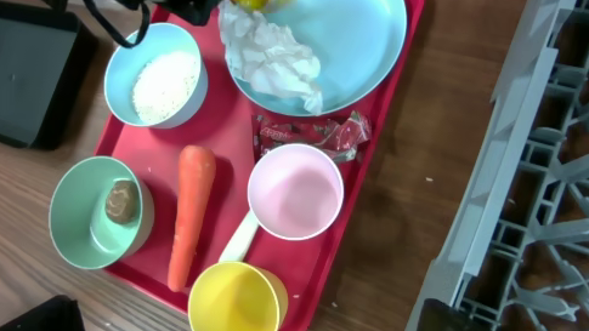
the crumpled white tissue - width (centimetres) ... 6.9
range to the red wrapper (centimetres) ... 38.0
the crumpled white tissue depth (centimetres) ... 39.5
